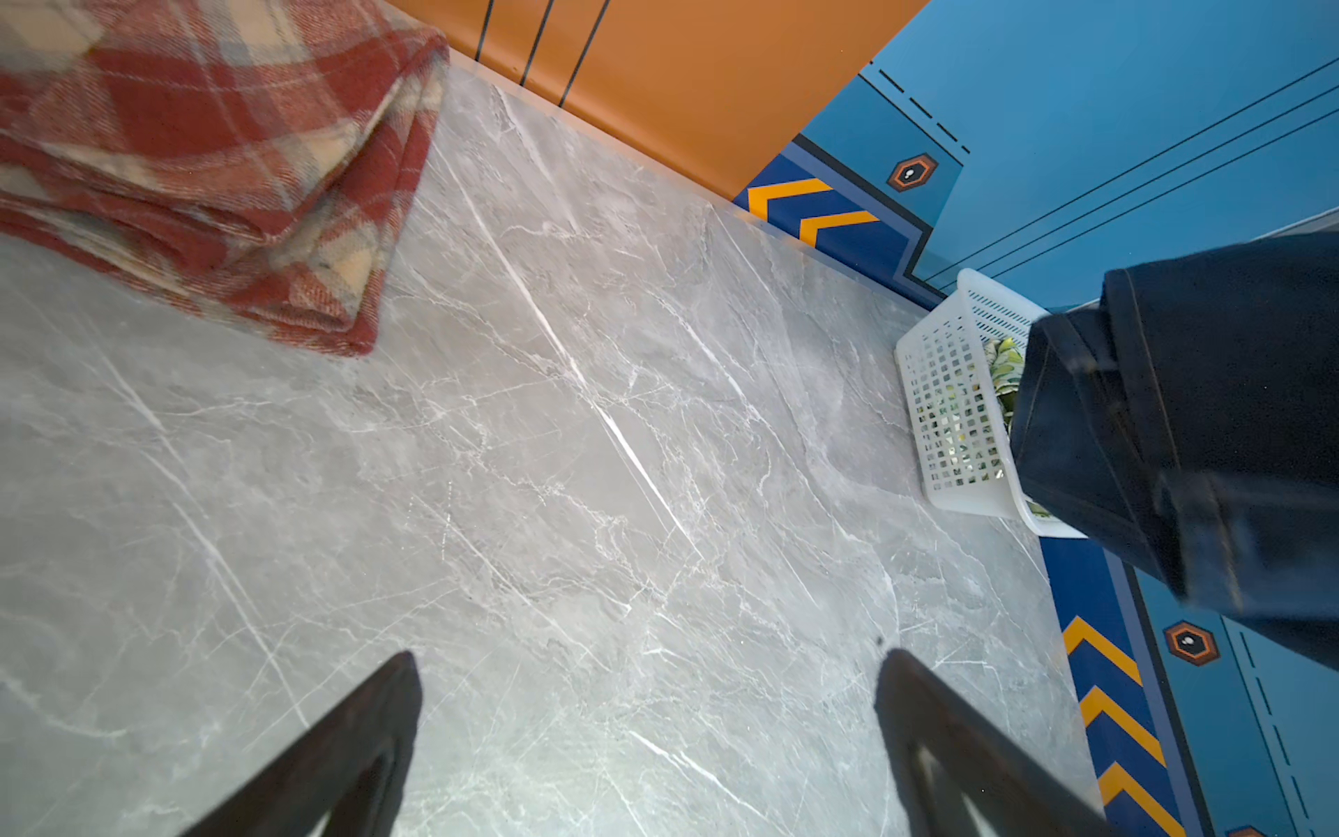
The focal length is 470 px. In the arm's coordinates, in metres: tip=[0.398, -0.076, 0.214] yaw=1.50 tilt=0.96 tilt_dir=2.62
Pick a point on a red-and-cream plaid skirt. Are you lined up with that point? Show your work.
Red-and-cream plaid skirt: at (203, 159)
Spot straight below the gripper: (451, 635)
Gap right in the image ≈ -0.143 m
Gap up in the image ≈ 0.194 m
Image right, in the arm's axes = (cos(yaw), sin(yaw)) = (cos(1.50), sin(1.50)) = (0.071, 0.997)
Image up, in the arm's axes = (-sin(yaw), cos(yaw)) = (-0.997, 0.071)
Move = gap right × image right + gap up × image up = -0.143 × (0.071, 0.997) + 0.194 × (-0.997, 0.071) = (-0.204, -0.129) m
Target = tip + move = (0.398, -0.076) + (-0.204, -0.129) = (0.194, -0.205) m
Length of the move = √((-0.204)² + (-0.129)²) = 0.241 m
Lined up (within 0.02 m)? 0.241 ≥ 0.02, so no
